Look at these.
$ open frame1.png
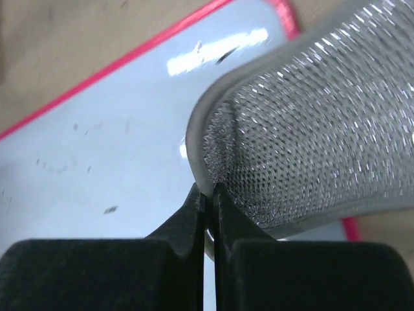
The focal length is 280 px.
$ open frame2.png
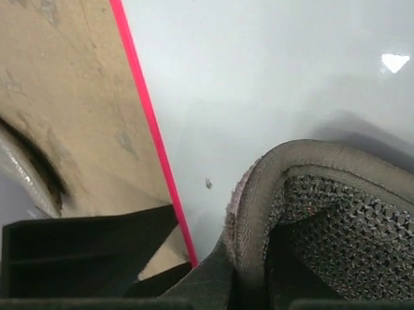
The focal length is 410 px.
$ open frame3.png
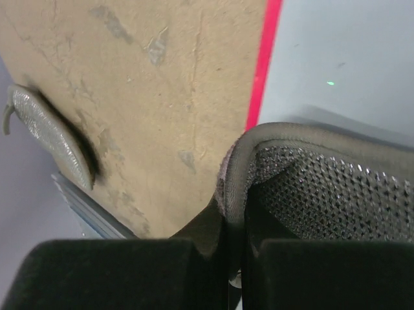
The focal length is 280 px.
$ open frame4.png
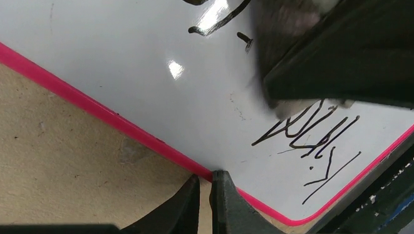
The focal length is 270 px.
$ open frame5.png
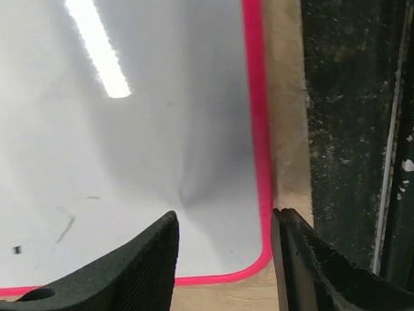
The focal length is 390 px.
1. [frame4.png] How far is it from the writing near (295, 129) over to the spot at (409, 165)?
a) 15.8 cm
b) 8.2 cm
a
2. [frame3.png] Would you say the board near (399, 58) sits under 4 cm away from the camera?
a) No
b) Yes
a
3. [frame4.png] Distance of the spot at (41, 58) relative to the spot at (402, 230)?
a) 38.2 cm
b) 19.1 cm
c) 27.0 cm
a
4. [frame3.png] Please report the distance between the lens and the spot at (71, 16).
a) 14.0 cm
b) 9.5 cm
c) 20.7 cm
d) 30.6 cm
c
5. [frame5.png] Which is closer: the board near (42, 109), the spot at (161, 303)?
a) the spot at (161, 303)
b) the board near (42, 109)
a
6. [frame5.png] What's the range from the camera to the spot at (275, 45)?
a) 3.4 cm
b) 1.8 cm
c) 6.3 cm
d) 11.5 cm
d
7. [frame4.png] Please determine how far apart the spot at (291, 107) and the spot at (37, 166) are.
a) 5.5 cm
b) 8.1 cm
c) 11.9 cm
c
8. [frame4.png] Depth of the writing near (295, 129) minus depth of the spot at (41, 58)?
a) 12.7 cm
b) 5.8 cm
b
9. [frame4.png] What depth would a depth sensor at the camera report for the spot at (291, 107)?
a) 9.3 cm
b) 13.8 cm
b
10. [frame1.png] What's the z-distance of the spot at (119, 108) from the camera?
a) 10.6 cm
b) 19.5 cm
b
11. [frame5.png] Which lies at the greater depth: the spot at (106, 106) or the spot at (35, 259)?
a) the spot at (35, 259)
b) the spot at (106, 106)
a
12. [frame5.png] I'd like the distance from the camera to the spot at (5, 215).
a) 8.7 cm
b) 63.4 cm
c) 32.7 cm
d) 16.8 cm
d
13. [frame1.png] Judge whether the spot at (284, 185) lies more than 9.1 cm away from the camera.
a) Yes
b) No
a
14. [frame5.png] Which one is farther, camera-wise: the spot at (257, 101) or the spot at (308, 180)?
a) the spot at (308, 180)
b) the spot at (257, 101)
a
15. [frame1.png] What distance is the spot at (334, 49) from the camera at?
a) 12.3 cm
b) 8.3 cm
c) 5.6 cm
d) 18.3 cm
a
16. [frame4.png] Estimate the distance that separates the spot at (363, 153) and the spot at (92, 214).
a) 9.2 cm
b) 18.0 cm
b
